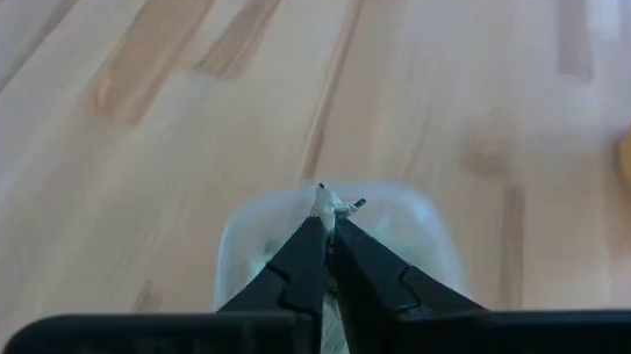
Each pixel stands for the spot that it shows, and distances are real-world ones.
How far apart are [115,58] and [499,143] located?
24.1cm

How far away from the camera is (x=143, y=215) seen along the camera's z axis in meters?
0.187

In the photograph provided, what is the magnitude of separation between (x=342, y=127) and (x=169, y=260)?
119 millimetres

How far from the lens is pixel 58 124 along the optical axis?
206 millimetres

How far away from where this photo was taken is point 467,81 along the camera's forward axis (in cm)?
24.9

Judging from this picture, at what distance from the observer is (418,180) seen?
0.695ft

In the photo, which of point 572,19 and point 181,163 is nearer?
point 181,163

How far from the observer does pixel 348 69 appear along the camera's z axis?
0.801 feet

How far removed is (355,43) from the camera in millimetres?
256

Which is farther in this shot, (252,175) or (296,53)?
(296,53)

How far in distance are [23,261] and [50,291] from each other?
0.070 ft

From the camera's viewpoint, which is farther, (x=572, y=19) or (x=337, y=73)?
(x=572, y=19)

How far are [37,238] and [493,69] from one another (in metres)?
0.285

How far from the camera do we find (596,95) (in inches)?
10.00

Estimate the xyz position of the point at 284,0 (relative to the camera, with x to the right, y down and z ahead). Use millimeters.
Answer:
(-23, -126, 269)

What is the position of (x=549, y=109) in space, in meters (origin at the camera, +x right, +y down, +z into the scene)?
(0.148, -0.043, 0.245)

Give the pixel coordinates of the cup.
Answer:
(418, 229)

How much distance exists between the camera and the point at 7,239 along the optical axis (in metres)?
0.175
